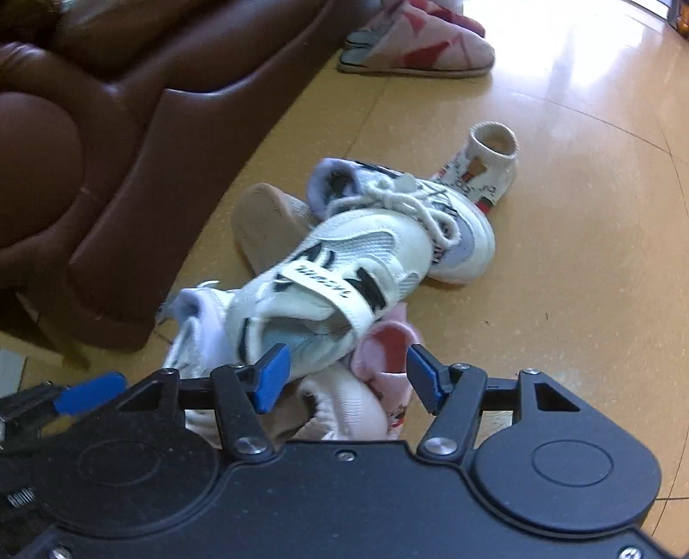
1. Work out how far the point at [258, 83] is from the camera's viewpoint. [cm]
Around 34.5 centimetres.
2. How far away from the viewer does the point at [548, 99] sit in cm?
Around 35.5 centimetres.
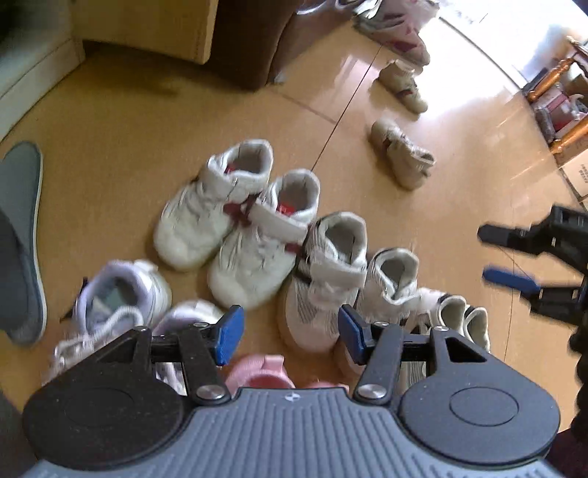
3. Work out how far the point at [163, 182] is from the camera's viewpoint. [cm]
Around 29.9 centimetres.
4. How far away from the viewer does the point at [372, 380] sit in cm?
Around 6.4 centimetres.
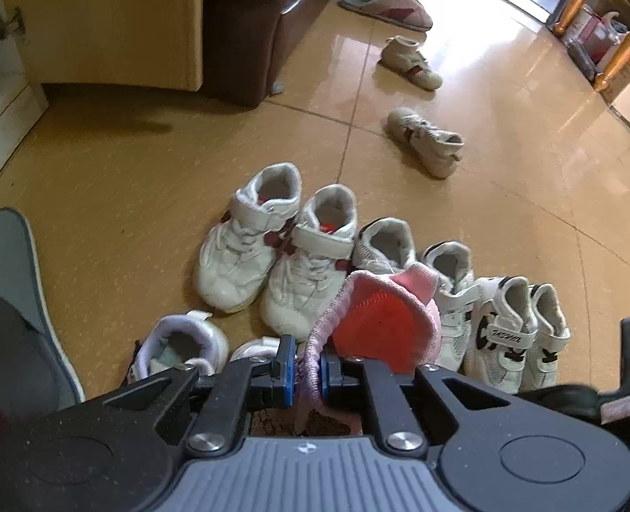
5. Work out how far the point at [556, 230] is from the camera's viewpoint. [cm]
Around 50.6 centimetres.
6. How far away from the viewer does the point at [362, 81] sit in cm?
Around 55.1 centimetres.
